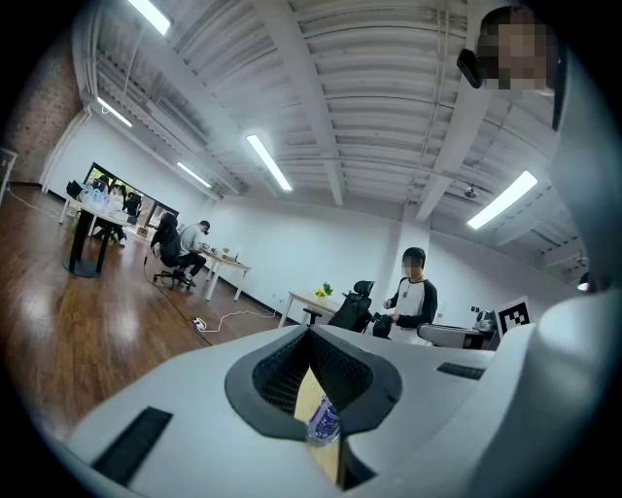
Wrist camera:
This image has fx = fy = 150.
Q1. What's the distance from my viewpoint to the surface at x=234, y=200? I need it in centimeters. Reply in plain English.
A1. The z-distance from the camera to the surface at x=234, y=200 is 434.8 cm.

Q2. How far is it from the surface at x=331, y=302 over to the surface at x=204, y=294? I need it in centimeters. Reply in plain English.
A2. From the surface at x=331, y=302 to the surface at x=204, y=294 it is 224.6 cm.

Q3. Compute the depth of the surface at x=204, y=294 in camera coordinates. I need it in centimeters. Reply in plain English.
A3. The camera is separated from the surface at x=204, y=294 by 228.1 cm.

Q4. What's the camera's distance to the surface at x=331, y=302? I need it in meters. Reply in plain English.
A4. From the lens, the surface at x=331, y=302 is about 2.115 m away.

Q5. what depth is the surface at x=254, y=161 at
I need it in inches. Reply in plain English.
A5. The camera is separated from the surface at x=254, y=161 by 110.4 in.

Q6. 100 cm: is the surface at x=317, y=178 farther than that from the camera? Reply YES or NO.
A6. YES.

